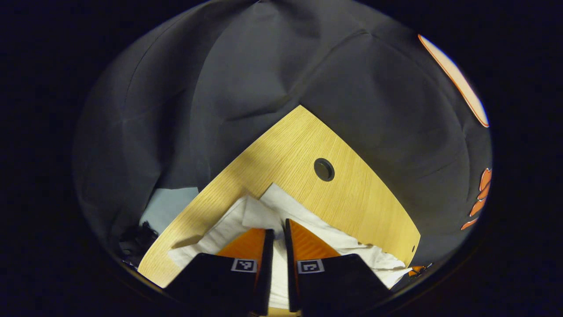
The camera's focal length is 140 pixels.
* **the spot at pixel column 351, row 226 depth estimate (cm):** 24.8
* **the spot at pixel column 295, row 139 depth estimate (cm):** 29.5
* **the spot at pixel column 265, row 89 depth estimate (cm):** 24.2
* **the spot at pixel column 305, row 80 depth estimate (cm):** 25.8
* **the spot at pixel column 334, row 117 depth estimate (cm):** 33.1
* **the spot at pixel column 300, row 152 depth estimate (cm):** 28.3
